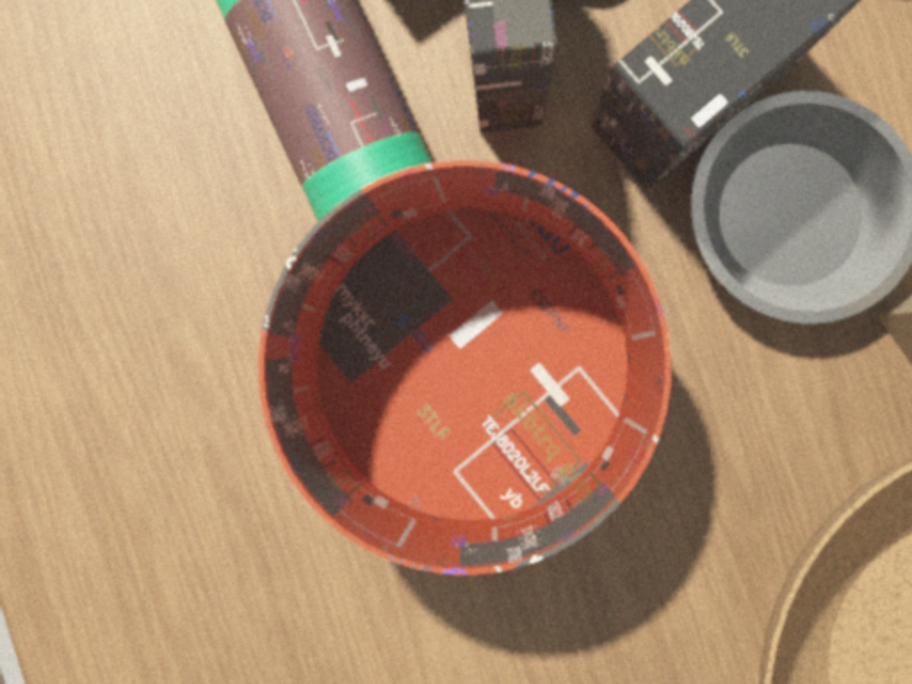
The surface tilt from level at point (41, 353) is 0 degrees.
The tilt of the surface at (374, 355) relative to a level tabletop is 0 degrees.
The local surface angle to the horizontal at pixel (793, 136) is 58 degrees.
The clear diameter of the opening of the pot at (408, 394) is 11.2 centimetres.
